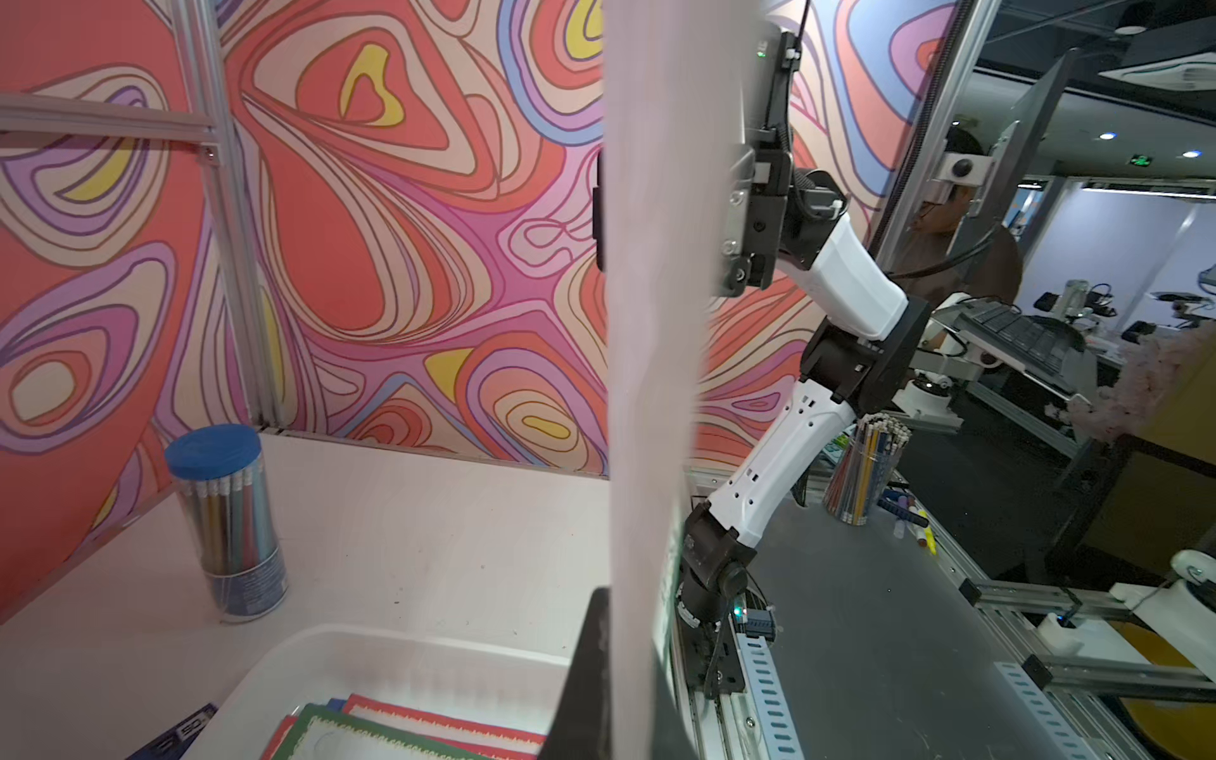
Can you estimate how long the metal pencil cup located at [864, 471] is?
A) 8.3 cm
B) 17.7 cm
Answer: B
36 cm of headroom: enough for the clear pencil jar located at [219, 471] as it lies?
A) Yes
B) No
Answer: A
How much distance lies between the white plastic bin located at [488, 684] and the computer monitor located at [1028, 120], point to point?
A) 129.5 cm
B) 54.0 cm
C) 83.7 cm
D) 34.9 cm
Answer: C
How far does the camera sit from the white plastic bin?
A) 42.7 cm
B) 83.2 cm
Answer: A
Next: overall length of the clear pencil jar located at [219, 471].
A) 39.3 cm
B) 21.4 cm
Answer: B
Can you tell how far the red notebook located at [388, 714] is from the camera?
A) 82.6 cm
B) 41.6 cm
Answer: B
